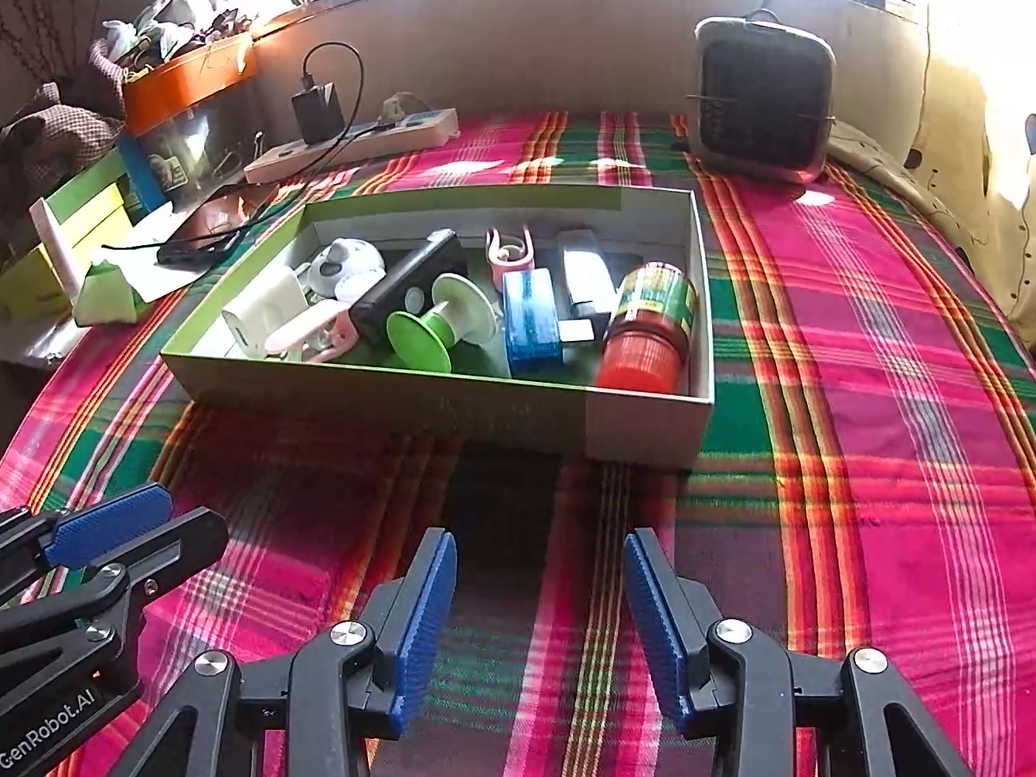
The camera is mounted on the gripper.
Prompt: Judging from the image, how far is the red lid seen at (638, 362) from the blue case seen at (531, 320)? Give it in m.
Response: 0.054

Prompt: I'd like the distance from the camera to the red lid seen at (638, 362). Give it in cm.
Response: 15.1

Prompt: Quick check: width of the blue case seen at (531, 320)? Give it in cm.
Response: 2.1

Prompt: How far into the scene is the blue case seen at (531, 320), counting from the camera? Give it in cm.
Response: 18.6

